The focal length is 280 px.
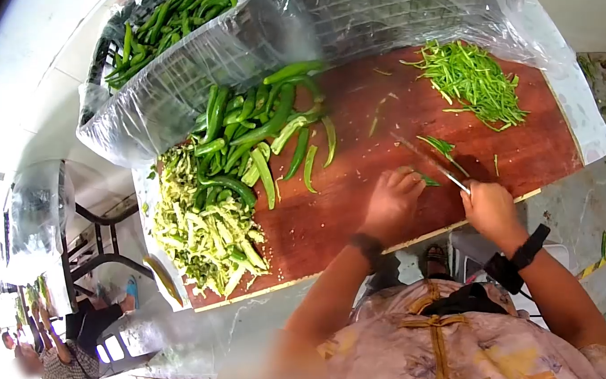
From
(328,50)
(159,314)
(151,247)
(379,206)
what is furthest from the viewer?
(159,314)

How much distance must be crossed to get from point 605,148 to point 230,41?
0.85 meters

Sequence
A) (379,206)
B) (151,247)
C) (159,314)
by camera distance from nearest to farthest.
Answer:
(379,206) < (151,247) < (159,314)

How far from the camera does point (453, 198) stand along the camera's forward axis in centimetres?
46.2

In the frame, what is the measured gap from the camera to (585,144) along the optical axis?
0.38 metres

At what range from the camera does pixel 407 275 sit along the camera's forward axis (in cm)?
109.1

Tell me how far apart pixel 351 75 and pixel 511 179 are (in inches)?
15.84

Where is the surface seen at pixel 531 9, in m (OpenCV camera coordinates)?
(0.577, -0.540, 0.439)

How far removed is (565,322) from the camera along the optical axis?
181 millimetres

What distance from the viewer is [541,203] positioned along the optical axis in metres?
0.94

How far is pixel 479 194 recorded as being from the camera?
1.113ft

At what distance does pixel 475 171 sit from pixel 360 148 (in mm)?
230

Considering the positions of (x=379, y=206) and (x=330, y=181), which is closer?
(x=379, y=206)

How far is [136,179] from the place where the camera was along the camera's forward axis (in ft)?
2.21

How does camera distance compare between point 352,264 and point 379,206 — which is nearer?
point 352,264

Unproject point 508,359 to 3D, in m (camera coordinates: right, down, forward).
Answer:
(0.162, 0.144, 0.148)

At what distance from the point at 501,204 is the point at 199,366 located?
167.7 centimetres

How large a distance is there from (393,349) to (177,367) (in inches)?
65.84

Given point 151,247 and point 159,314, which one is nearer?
point 151,247

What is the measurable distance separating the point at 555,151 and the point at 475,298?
41.4cm

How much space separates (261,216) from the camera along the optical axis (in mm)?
551

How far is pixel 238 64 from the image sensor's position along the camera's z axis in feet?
1.51

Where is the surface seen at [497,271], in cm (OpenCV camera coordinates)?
(27.8, 12.0, 31.4)
